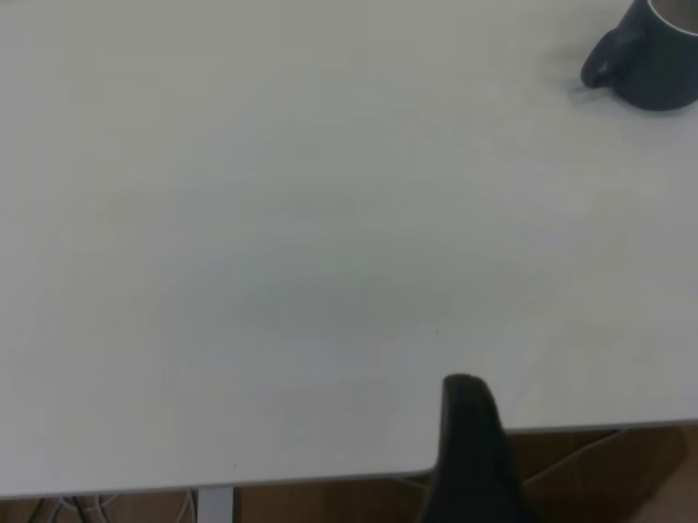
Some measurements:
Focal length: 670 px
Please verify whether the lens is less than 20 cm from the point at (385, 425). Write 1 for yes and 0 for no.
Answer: 0
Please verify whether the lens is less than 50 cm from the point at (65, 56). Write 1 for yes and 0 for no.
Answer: 0
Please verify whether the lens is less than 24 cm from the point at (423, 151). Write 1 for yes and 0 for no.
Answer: 0
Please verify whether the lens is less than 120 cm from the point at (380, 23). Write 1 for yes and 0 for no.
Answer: 1
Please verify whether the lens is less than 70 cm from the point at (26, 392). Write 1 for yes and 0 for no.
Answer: 1
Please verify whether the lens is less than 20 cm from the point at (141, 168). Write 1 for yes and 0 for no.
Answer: 0
